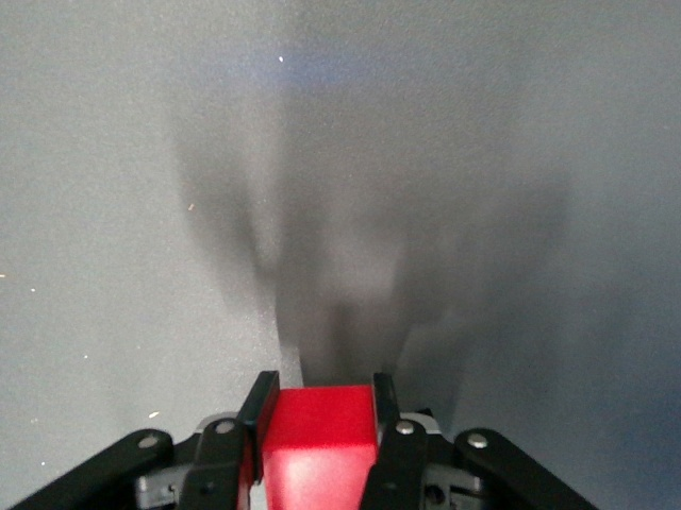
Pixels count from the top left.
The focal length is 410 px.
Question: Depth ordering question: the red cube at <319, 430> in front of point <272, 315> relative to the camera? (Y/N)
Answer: Y.

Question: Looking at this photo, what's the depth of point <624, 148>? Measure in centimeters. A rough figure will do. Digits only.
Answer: 15

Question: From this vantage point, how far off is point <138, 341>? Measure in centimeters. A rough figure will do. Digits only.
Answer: 17

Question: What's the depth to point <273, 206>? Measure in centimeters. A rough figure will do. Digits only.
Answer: 15

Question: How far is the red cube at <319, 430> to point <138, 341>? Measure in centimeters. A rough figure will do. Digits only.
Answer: 9

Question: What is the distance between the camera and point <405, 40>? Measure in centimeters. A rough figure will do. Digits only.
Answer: 13

